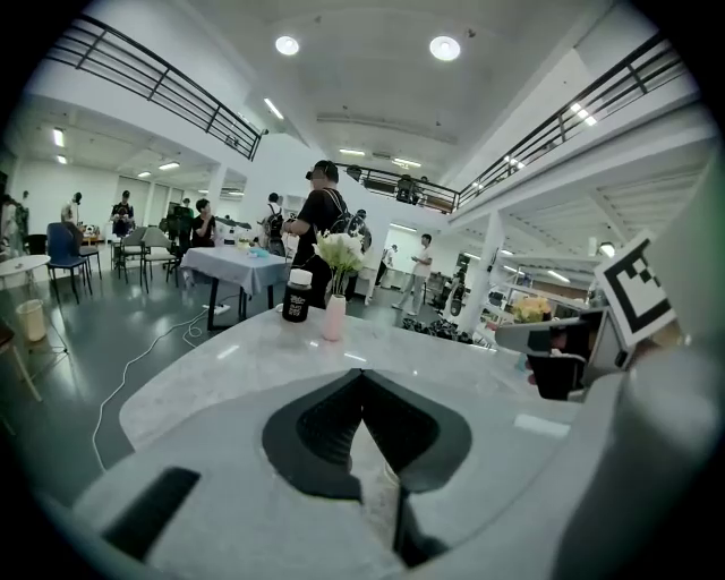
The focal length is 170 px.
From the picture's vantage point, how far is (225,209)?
169.08 inches

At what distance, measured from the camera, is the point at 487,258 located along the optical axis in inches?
98.23

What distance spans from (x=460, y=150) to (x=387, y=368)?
736.3 cm

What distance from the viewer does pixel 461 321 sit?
2812mm

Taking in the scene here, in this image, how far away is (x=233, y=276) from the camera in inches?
37.76

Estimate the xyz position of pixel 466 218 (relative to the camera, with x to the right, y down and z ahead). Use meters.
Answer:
(2.523, -1.641, 3.627)

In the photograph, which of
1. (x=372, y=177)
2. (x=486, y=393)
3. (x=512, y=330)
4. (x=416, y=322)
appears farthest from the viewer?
(x=372, y=177)

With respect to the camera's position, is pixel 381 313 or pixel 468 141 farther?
pixel 468 141

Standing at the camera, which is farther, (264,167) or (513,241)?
(513,241)

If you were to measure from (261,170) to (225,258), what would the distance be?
13.091 feet

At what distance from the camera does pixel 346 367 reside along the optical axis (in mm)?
368

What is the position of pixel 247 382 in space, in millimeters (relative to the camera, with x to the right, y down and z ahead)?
(-201, 170, 244)

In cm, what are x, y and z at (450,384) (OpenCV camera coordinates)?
(22.6, 25.5, 37.6)

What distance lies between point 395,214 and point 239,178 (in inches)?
179.70

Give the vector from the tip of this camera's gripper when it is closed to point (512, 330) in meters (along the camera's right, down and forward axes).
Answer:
(0.140, -0.009, 0.023)

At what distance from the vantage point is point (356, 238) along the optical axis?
449 mm

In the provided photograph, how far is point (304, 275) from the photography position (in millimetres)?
505

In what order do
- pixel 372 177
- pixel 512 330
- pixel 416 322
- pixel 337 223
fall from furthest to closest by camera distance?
pixel 372 177, pixel 416 322, pixel 337 223, pixel 512 330

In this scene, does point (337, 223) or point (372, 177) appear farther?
point (372, 177)

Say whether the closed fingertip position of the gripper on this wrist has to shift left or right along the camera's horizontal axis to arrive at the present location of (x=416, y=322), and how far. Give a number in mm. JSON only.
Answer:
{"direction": "right", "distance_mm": 823}

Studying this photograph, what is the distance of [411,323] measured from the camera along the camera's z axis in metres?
2.518

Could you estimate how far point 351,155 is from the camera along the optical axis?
21.554 feet

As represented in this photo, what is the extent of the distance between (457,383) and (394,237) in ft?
18.773

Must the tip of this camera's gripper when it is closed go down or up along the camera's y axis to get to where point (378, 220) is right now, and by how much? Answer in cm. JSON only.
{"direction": "up", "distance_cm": 148.1}

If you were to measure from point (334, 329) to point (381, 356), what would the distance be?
0.149 m

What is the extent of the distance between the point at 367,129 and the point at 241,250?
6.989 meters

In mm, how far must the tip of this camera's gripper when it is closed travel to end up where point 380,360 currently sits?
349
